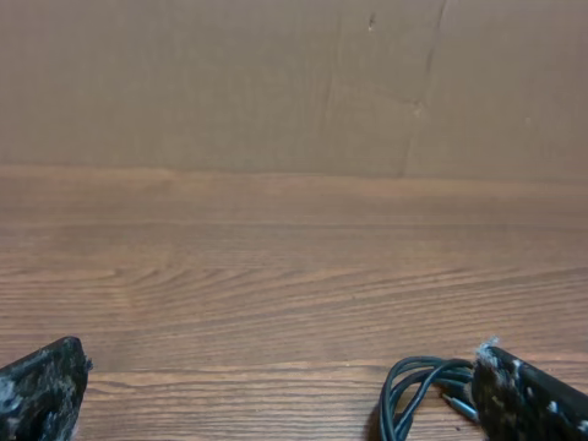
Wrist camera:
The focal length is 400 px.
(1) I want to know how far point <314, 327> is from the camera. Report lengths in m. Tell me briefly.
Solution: Roughly 0.343 metres from the viewpoint.
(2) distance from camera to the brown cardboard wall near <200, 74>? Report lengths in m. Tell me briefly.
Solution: Approximately 0.545 metres.
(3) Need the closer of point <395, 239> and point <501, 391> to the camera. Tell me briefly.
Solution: Point <501, 391>, it seems.
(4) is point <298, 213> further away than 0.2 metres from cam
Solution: Yes.
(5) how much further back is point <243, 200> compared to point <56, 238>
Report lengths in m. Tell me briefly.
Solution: Around 0.121 metres, I think.
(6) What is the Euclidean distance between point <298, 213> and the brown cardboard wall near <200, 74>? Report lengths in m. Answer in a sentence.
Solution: That's roughly 0.237 metres.
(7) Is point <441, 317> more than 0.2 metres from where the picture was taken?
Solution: Yes.
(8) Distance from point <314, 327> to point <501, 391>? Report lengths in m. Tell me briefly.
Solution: Around 0.266 metres, point to point.
